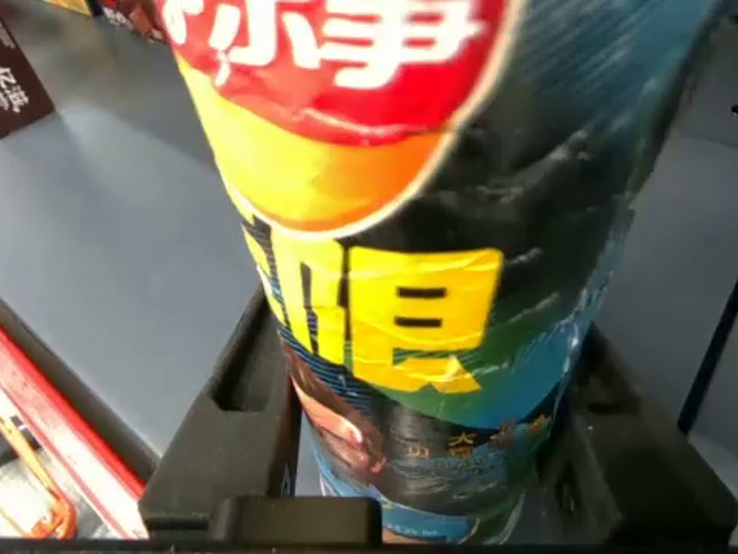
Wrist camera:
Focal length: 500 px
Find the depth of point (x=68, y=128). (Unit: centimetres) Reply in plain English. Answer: In camera coordinates, point (x=68, y=128) has a depth of 34.5 centimetres.
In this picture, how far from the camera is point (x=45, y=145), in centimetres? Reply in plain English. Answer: Point (x=45, y=145) sits 33.4 centimetres from the camera.
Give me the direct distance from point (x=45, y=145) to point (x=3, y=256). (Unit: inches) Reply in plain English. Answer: Between point (x=45, y=145) and point (x=3, y=256), the distance is 4.1 inches.
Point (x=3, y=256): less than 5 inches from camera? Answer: No.
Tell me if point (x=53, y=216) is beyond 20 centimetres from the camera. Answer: Yes.
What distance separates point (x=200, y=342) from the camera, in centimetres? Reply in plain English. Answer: From the viewpoint of this photo, point (x=200, y=342) is 22.1 centimetres away.
